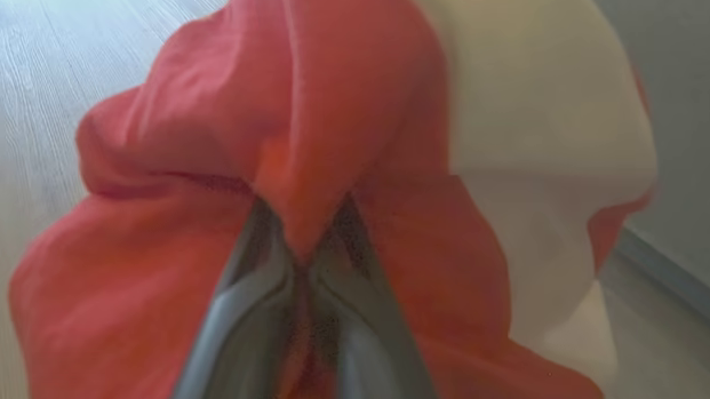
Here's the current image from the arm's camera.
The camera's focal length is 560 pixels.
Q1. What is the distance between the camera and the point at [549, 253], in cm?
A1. 11.0 centimeters

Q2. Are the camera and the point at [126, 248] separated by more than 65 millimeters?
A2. Yes

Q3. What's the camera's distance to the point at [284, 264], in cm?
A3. 8.3 centimeters

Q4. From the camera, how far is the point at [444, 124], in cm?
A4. 8.9 centimeters

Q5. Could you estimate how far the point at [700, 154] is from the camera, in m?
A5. 0.402 meters

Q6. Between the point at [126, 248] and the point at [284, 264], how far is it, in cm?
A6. 3.7 centimeters

